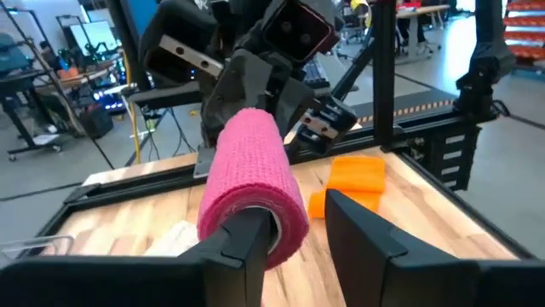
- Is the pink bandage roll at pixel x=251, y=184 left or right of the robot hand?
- left
